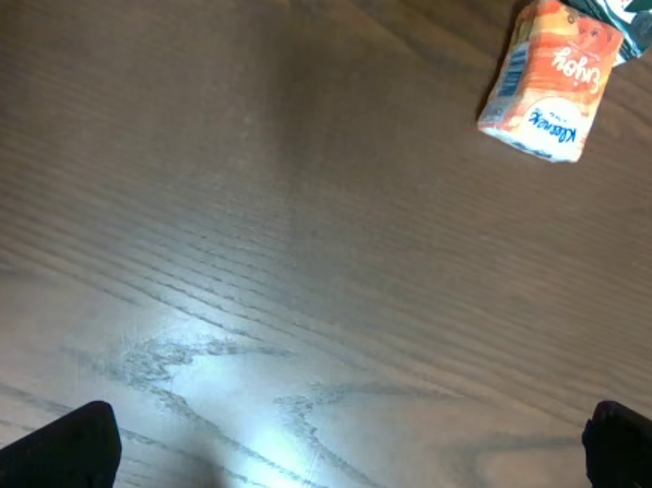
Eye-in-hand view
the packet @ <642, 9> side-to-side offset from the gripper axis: 15.6 centimetres right.
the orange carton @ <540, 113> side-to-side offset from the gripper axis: 10.0 centimetres right.
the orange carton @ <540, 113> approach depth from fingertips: 18.8 centimetres.
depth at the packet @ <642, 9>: 25.4 centimetres.
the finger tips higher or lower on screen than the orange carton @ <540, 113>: Lower.
